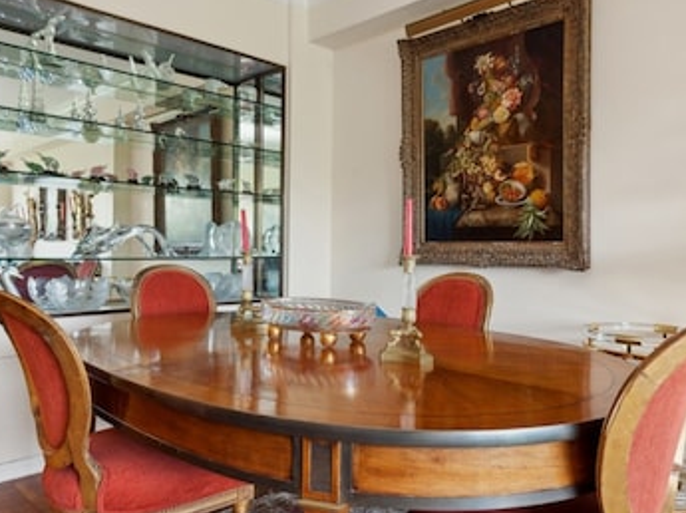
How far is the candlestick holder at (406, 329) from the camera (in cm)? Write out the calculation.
Opposite edges: (414, 255), (388, 363)
Real size ~ 30.7 cm
Apparent size = sqrt((414 - 388)**2 + (363 - 255)**2) = 111 px
Focal length ~ 570 px
Depth = focal length * real size / apparent size = 570 * 30.7 / 111 = 157.6 cm
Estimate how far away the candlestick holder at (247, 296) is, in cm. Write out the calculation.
Opposite edges: (244, 253), (255, 326)
Real size ~ 29.5 cm
Apparent size = sqrt((255 - 244)**2 + (326 - 253)**2) = 74 px
Depth = focal length * real size / apparent size = 570 * 29.5 / 74 = 227.2 cm
